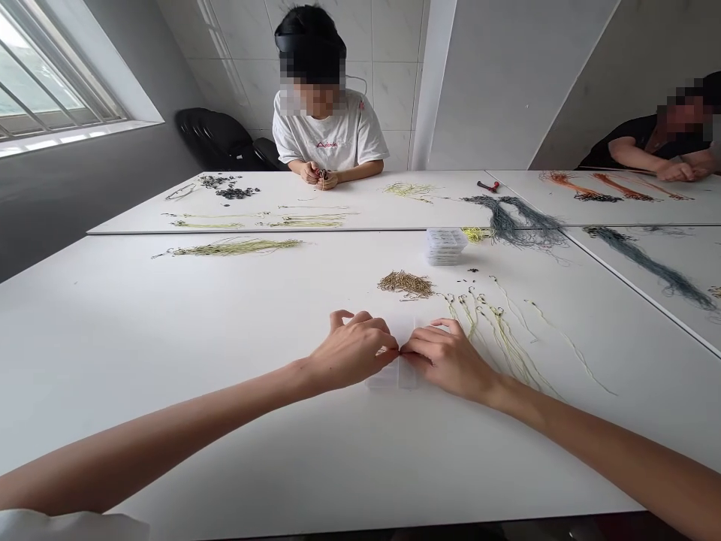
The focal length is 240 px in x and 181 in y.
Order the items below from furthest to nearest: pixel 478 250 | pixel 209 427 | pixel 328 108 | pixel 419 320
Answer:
1. pixel 328 108
2. pixel 478 250
3. pixel 419 320
4. pixel 209 427

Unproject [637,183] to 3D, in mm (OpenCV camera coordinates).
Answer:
(1082, -450, 809)

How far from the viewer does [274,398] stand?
0.233 m

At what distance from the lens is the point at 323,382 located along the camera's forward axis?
0.239 m

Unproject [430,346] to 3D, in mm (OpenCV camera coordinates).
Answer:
(84, 119, 274)

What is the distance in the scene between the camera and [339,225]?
0.633 metres

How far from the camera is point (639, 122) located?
0.934m

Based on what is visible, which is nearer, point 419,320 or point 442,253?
point 419,320

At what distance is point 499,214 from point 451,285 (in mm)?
387

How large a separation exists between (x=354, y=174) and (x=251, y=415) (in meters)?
0.930

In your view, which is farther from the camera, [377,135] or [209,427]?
[377,135]

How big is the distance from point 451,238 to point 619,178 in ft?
3.518

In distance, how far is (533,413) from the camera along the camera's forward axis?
0.732 ft

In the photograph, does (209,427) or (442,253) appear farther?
(442,253)

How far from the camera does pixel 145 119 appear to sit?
115.6cm

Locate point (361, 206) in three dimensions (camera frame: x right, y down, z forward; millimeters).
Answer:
(8, -259, 727)

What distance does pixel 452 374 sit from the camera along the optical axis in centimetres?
25.3

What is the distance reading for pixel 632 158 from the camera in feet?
2.646

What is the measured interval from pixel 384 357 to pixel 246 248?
45.2 centimetres

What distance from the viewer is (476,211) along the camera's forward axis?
66.2cm

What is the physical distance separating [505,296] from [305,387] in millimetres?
377

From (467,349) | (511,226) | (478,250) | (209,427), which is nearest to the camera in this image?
(209,427)

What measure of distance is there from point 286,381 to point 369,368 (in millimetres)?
88
